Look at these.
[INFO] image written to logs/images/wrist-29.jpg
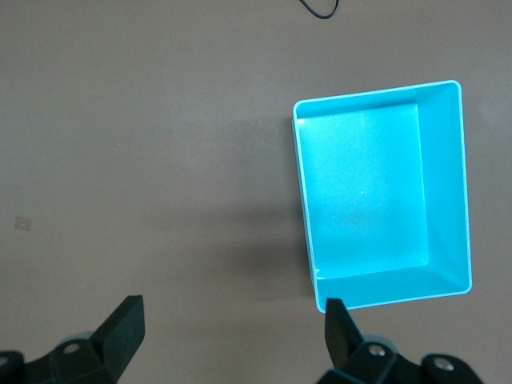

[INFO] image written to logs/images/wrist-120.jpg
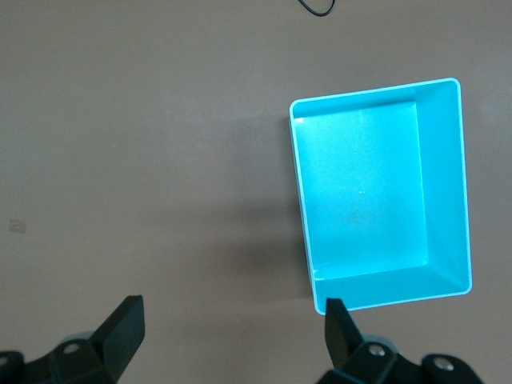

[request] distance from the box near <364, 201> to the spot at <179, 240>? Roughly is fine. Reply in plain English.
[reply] The distance from the box near <364, 201> to the spot at <179, 240> is 34 cm.
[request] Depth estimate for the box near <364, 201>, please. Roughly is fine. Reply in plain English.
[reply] Relative to the camera, the box near <364, 201> sits at a depth of 55 cm.
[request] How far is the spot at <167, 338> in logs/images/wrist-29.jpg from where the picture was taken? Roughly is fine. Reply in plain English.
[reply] The spot at <167, 338> in logs/images/wrist-29.jpg sits 58 cm from the camera.
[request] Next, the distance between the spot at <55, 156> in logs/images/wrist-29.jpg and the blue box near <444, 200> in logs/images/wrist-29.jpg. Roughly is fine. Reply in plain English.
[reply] Straight-line distance, the spot at <55, 156> in logs/images/wrist-29.jpg to the blue box near <444, 200> in logs/images/wrist-29.jpg: 67 cm.
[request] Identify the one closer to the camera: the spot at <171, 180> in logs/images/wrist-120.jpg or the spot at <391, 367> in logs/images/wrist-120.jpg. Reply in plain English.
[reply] The spot at <171, 180> in logs/images/wrist-120.jpg and the spot at <391, 367> in logs/images/wrist-120.jpg differ in depth, and the closer of them is the spot at <391, 367> in logs/images/wrist-120.jpg.
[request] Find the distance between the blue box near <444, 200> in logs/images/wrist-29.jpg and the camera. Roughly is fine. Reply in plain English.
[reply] The camera is separated from the blue box near <444, 200> in logs/images/wrist-29.jpg by 50 cm.
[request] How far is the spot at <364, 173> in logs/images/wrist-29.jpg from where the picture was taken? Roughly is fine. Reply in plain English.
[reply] Looking through the camera, the spot at <364, 173> in logs/images/wrist-29.jpg is about 55 cm away.
